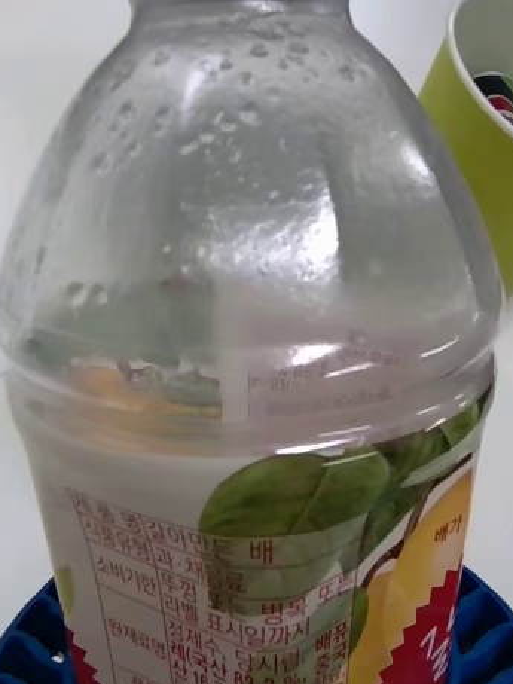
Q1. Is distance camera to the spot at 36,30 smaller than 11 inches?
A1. no

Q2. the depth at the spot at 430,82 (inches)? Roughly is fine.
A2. 17 inches.

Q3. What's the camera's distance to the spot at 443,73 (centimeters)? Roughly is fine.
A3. Depth: 40 centimeters.

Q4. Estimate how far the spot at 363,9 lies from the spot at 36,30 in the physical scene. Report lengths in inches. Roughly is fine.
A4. Looks like 16 inches.

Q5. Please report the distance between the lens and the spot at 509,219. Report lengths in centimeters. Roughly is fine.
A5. It's roughly 42 centimeters from the lens.

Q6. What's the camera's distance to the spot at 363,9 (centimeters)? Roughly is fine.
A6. 75 centimeters.

